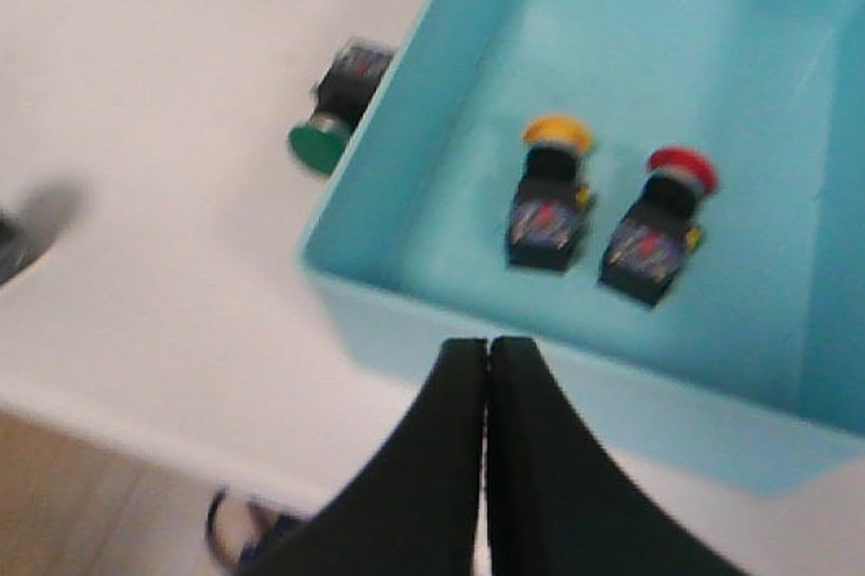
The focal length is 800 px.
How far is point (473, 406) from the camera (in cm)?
9.1
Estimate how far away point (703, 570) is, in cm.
6.2
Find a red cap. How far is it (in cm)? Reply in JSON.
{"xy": [685, 159], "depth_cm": 42.6}
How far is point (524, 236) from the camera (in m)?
0.405
